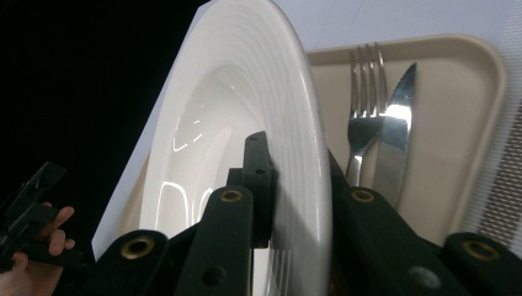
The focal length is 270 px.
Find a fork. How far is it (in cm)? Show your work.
Location: (368, 96)
Edges: (350, 114), (381, 115)
Apparent size = √((381 - 350)² + (115 - 114)²) = 31 px
Physical size ≈ 1.9 cm
Depth = focal length · physical size / apparent size = 270 · 1.9 / 31 = 16.5 cm
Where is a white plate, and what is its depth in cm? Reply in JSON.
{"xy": [230, 58], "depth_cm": 13.6}
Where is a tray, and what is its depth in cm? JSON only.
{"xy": [461, 82], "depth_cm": 13.3}
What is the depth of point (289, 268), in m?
0.068
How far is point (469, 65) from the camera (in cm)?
13.1
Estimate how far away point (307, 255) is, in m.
0.064
